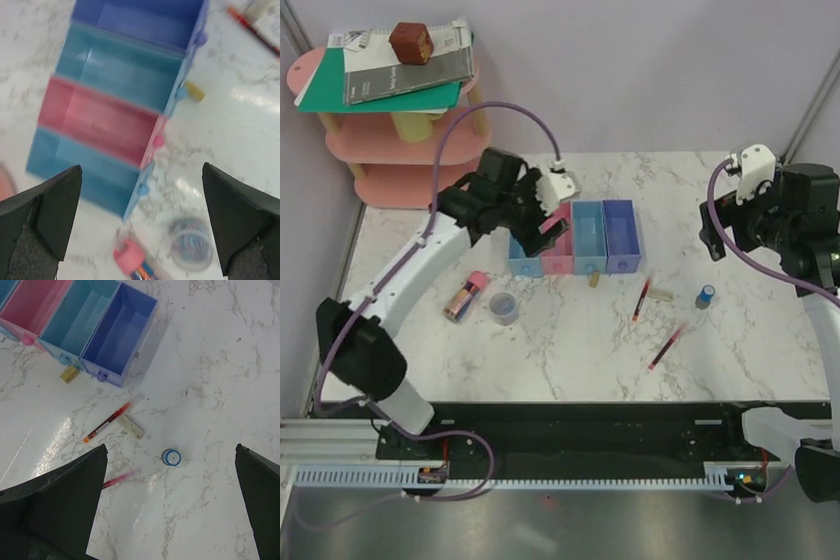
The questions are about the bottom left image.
jaw tip to the small blue cylinder near <171, 456> distance: 249 millimeters
distance from fingertips to the tan eraser near <130, 426>: 305 millimeters
